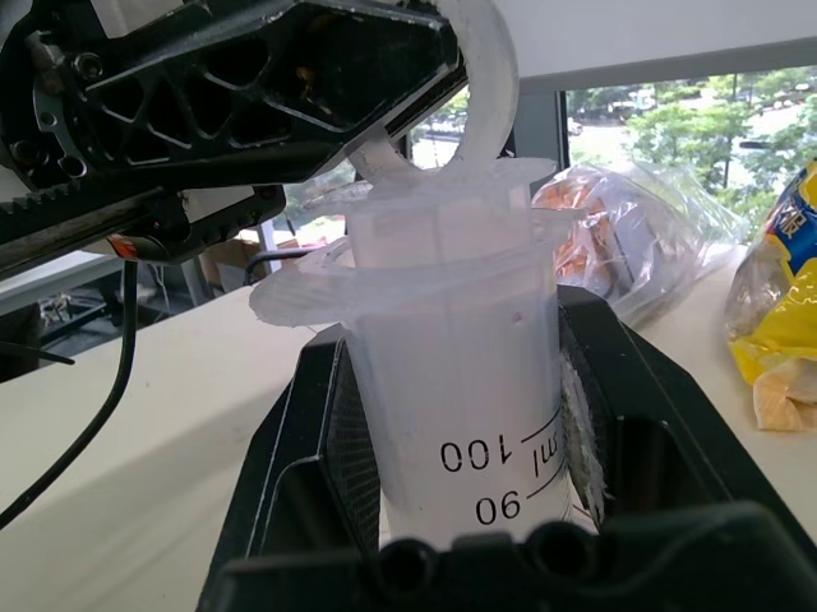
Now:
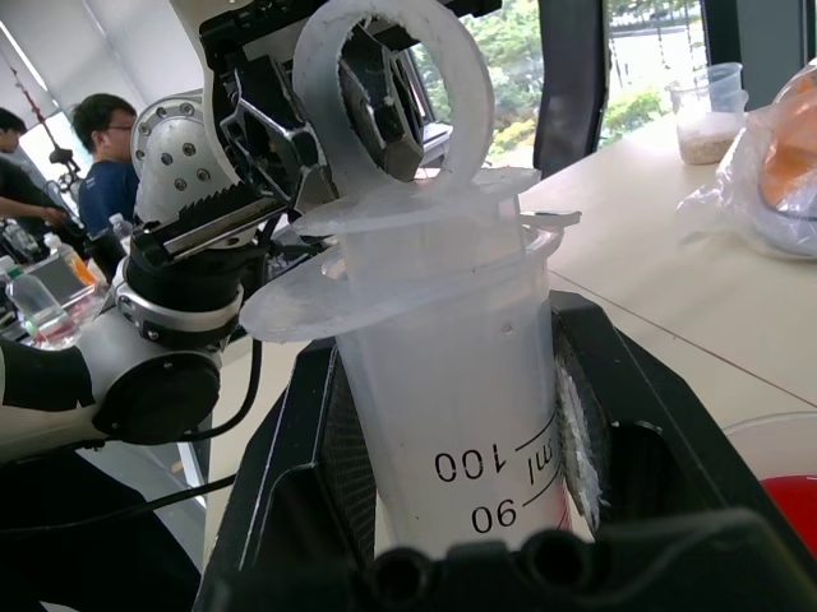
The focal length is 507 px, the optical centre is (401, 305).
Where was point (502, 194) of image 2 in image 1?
moved
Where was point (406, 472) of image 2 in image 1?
moved
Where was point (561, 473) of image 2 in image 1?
on the gripper
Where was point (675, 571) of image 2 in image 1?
on the gripper
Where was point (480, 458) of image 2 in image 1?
moved
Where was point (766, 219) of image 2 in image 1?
hidden
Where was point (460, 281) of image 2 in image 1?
moved
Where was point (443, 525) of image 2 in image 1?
moved
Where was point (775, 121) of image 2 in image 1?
hidden
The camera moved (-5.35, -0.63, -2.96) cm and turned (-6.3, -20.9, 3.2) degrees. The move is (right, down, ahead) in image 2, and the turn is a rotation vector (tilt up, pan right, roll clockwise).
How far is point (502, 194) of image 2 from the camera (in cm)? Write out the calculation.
In image 1: it moved, so can't triangulate
Depth ≈ 6.6 cm
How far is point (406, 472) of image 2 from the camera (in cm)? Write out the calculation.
In image 1: it moved, so can't triangulate
Depth ≈ 7.9 cm
